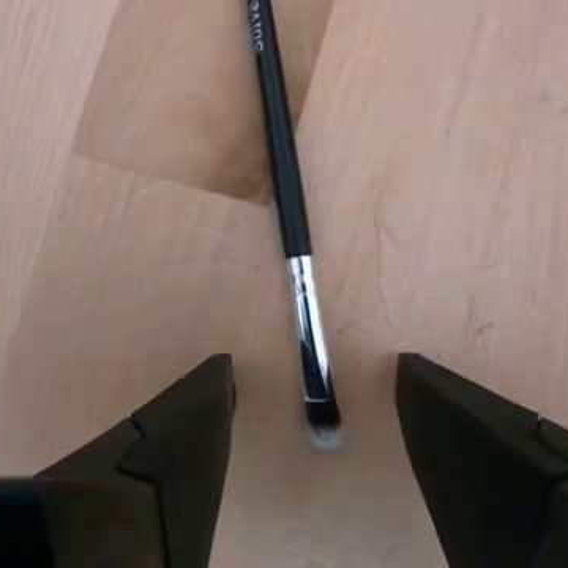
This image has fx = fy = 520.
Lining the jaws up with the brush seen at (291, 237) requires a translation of 0 inches left and 1 inch up.
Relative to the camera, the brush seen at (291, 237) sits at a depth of 4 inches.
